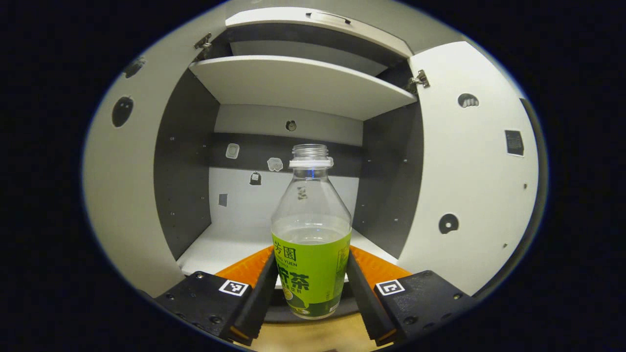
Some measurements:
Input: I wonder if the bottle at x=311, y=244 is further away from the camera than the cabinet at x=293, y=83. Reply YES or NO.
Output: NO
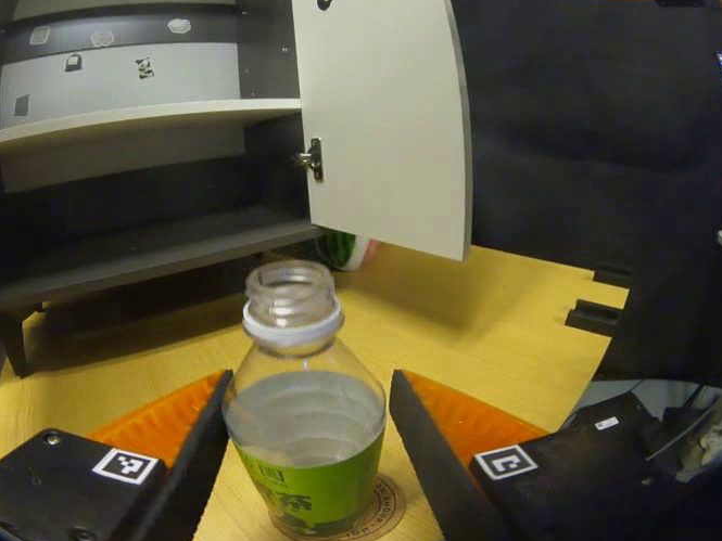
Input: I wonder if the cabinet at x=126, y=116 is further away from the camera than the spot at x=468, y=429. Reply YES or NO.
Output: YES
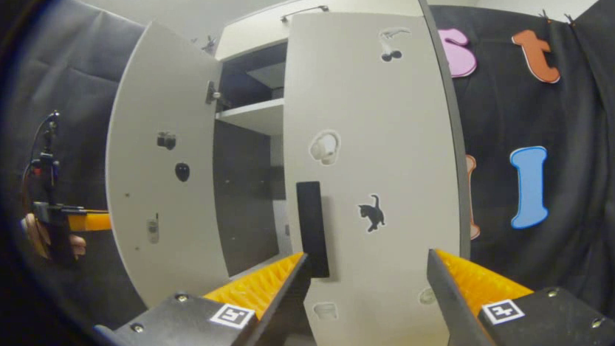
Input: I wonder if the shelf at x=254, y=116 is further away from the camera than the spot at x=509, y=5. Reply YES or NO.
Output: NO
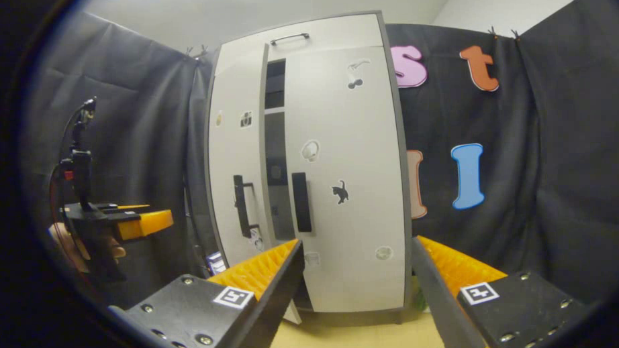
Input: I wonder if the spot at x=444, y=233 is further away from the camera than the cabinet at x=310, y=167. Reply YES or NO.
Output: YES
